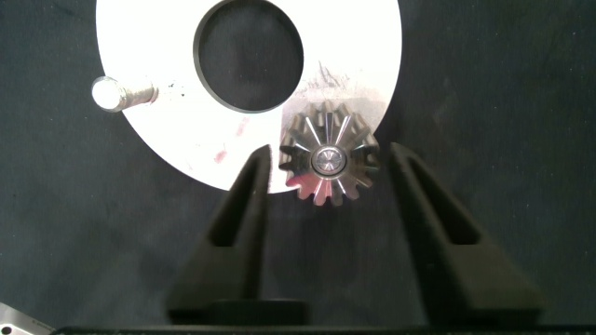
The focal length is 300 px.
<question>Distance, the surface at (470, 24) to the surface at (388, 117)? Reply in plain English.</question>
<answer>About 2.1in, straight-line.</answer>
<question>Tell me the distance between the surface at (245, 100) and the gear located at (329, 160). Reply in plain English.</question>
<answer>Looks like 2.4in.</answer>
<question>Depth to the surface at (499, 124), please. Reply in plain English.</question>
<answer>I'd say 6.0in.</answer>
